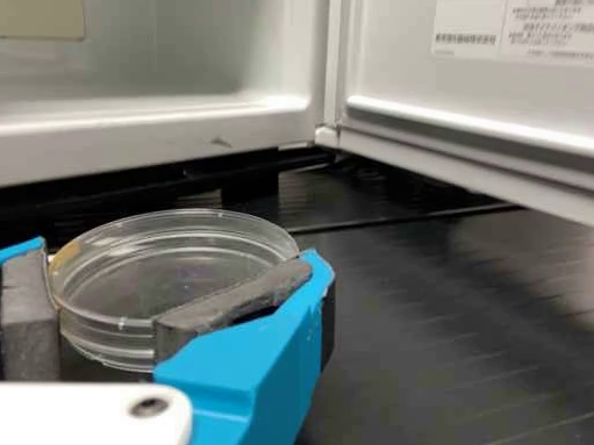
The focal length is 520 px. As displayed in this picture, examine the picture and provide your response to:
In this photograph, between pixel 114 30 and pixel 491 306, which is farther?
pixel 114 30

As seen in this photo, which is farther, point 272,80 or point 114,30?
point 114,30

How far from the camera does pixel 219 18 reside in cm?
56.4

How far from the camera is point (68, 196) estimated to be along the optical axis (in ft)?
1.155

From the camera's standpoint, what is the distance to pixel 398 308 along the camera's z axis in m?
0.276

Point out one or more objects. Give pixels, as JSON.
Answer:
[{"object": "petri dish", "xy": [173, 263]}]

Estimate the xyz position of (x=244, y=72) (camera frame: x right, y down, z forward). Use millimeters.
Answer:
(-55, -157, 549)

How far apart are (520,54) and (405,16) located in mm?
103

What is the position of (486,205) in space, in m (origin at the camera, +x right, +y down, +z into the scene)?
(0.166, -0.015, 0.452)

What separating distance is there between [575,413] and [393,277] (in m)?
0.129

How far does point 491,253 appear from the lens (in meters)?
0.349

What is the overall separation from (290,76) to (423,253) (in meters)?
0.233

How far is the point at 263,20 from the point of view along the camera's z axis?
50.5cm

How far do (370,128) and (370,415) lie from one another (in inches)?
11.16

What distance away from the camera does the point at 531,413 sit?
0.656ft

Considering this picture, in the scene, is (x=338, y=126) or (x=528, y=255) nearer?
(x=528, y=255)

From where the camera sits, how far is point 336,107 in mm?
463

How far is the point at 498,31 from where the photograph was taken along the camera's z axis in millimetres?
320
